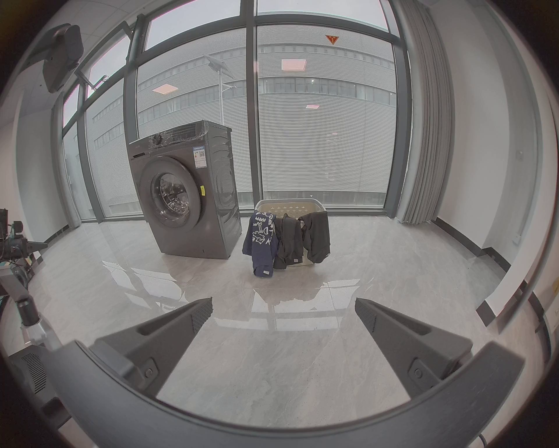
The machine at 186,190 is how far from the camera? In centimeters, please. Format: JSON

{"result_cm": 73.0}

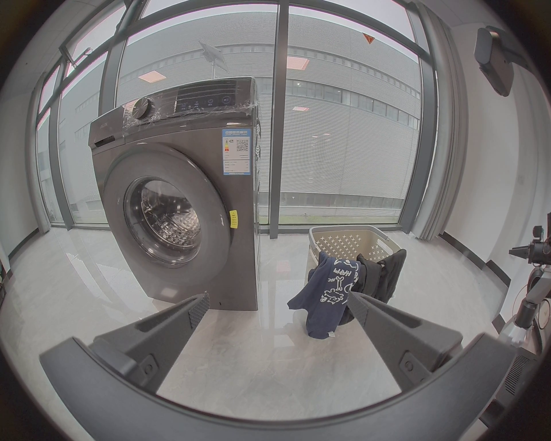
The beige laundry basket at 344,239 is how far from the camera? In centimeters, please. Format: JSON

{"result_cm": 70.1}

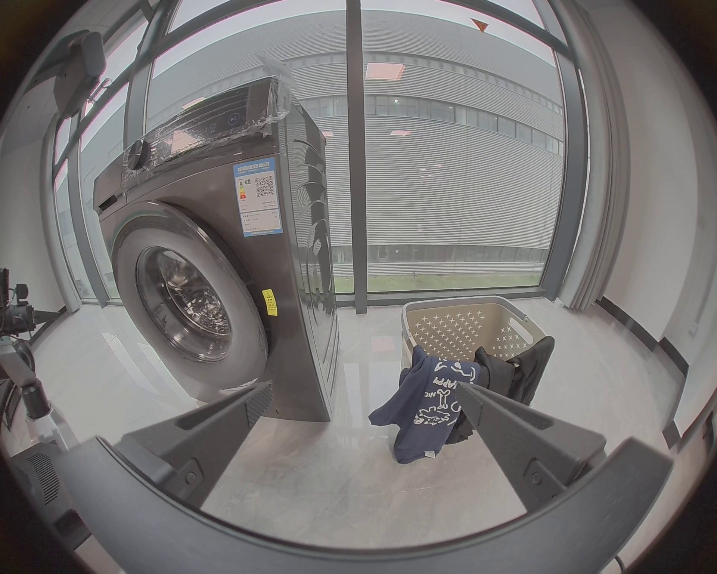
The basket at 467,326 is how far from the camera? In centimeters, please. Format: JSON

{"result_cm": 60.3}

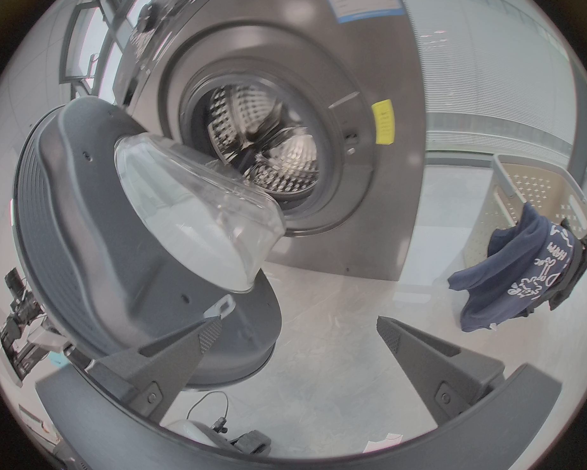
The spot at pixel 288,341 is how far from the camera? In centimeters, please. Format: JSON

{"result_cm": 49.0}

